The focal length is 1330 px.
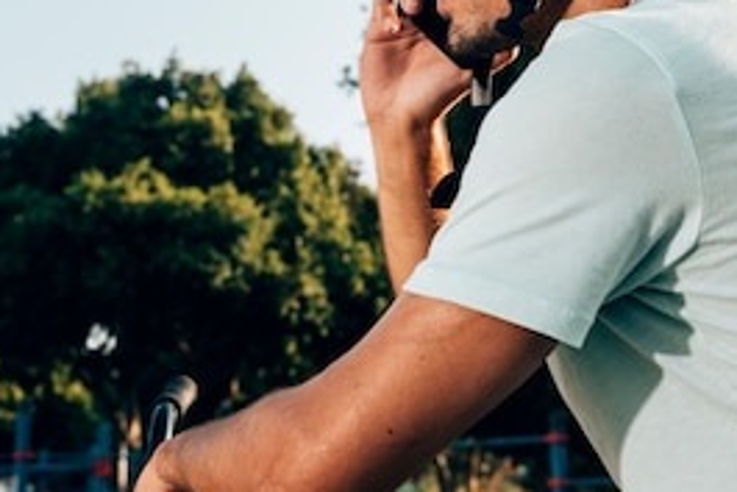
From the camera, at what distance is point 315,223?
97.2 ft

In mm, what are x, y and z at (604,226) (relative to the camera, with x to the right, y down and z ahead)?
(233, -19, 1306)

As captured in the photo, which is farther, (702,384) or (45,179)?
(45,179)

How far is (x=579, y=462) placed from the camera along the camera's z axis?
3081cm

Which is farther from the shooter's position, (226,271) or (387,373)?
(226,271)

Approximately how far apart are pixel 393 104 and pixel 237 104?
30.0m

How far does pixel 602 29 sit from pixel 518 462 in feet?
134

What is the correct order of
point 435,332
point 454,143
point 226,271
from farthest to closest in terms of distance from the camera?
point 226,271 → point 454,143 → point 435,332

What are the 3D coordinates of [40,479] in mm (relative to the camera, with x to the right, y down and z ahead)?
(-4726, 3345, 19948)

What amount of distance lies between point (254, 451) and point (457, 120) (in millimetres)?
16309

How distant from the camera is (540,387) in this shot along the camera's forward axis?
22779mm

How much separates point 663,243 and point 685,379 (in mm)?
152

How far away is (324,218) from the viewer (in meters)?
30.0

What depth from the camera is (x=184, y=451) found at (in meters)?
1.54

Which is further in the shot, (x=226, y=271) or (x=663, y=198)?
(x=226, y=271)

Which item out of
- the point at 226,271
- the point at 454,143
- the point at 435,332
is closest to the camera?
the point at 435,332

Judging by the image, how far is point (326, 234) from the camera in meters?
29.7

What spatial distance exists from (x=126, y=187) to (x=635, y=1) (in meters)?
26.6

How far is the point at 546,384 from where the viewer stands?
2195 cm

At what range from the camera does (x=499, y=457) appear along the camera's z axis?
44.2m

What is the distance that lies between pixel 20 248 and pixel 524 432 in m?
10.9

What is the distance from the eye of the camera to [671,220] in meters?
1.35

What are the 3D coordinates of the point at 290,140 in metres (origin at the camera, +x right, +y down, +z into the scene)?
(-1.82, -2.49, 31.28)
